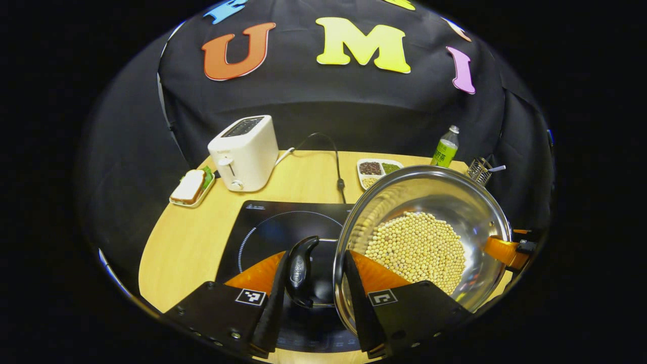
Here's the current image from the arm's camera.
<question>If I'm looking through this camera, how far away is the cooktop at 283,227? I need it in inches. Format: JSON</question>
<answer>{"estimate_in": 10.1}</answer>
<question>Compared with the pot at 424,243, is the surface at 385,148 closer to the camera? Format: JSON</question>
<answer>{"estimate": false}</answer>
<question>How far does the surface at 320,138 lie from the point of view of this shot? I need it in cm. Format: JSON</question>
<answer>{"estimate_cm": 57.0}</answer>
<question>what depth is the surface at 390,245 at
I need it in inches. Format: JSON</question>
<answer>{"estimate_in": 7.1}</answer>
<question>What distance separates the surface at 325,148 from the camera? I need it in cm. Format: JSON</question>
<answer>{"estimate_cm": 59.0}</answer>
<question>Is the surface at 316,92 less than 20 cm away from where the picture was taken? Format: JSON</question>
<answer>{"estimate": false}</answer>
